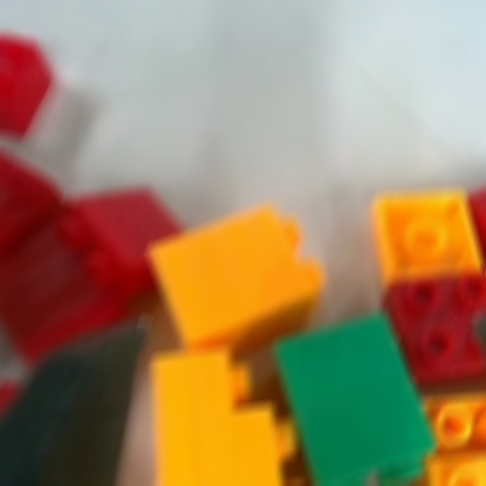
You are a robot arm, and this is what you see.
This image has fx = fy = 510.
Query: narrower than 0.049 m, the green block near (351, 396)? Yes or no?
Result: Yes.
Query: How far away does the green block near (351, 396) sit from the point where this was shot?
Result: It's roughly 0.123 m from the lens.
